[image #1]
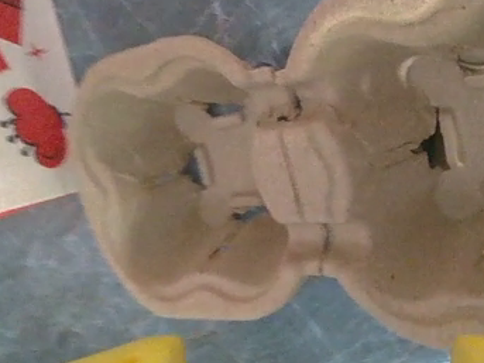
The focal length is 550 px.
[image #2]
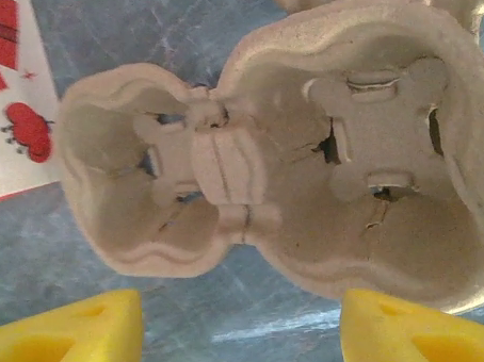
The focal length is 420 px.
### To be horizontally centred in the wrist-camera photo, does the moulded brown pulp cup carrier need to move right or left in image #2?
left

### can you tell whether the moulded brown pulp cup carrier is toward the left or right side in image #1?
right

